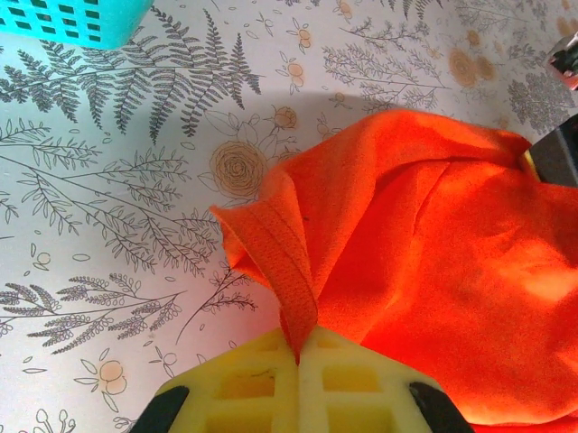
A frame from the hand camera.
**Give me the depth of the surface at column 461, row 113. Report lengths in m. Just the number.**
0.361

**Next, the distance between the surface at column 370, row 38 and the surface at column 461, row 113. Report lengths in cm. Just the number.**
12.4

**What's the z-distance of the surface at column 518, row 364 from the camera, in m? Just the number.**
0.267

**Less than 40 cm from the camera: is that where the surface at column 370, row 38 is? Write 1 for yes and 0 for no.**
1

